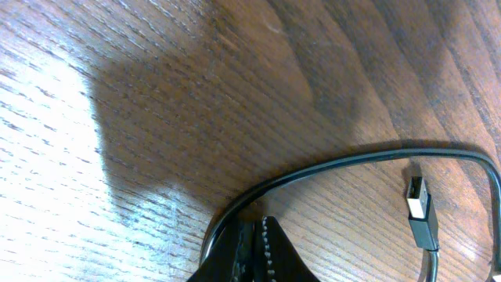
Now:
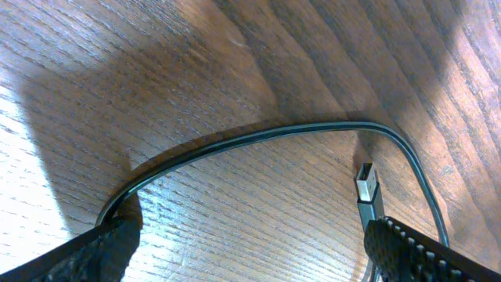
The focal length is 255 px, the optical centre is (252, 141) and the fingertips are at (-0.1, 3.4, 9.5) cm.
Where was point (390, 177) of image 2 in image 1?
[430, 184]
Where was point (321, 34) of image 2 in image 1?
[369, 21]
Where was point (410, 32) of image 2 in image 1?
[470, 18]
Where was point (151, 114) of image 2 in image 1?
[173, 111]
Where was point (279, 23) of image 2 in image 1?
[322, 5]
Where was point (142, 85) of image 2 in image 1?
[163, 77]
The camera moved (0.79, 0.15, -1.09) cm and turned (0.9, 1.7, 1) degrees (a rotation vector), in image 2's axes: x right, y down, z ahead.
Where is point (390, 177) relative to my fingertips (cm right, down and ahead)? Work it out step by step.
Match in image 1: (430, 184)
Lens distortion: small
With the camera's turn undone = (430, 184) rotated by (-0.9, -1.7, -1) degrees = (420, 184)
Shift in x = 420 - 390 = 30 px
Pixels from centre = 420 - 252 = 168 px
Depth = (focal length × move right - pixels from centre × move ahead) / shift = (255 × 0.79 - 168 × (-1.09)) / 30 = (201.45 - (-183.12)) / 30 = 384.57 / 30 = 12.8 cm
Right of the camera = (x - centre x) × depth / focal length = (390 - 252) × 12.8 / 255 = 6.9 cm
Down from the camera = (y - centre y) × depth / focal length = (177 - 141) × 12.8 / 255 = 1.8 cm
From the fingertips = (right, down, depth) - fingertips = (6.9, 1.8, 12.8) - (-0.1, 3.4, 9.5) = (7.0, -1.6, 3.3) cm
If I closed now, would that point be between the fingertips? no
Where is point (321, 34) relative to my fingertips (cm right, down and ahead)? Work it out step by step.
Match in image 1: (369, 21)
Lens distortion: small
With the camera's turn undone = (369, 21) rotated by (-0.9, -1.7, -1) degrees = (357, 25)
Shift in x = 357 - 321 = 36 px
Pixels from centre = 357 - 252 = 105 px
Depth = (focal length × move right - pixels from centre × move ahead) / shift = (255 × 0.79 - 105 × (-1.09)) / 36 = (201.45 - (-114.45)) / 36 = 315.9 / 36 = 8.8 cm
Right of the camera = (x - centre x) × depth / focal length = (321 - 252) × 8.8 / 255 = 2.4 cm
Down from the camera = (y - centre y) × depth / focal length = (34 - 141) × 8.8 / 255 = -3.7 cm
From the fingertips = (right, down, depth) - fingertips = (2.4, -3.7, 8.8) - (-0.1, 3.4, 9.5) = (2.5, -7.1, -0.7) cm
If I closed now, would that point be between the fingertips? no
